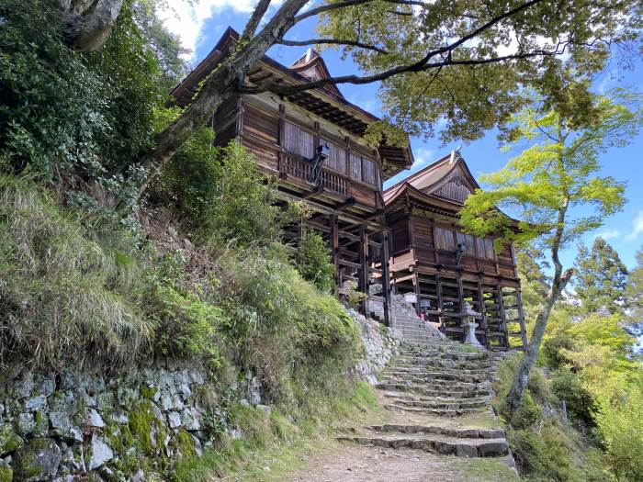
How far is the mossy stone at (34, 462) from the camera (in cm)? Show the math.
Edge pixels: (13, 459), (61, 459)
True span: about 32.4 cm
Span in pixels = 61 - 13 = 48 px
Focal length: about 380 px
Distance = focal length * true span / span in pixels = 380 * 32.4 / 48 = 256.5 cm
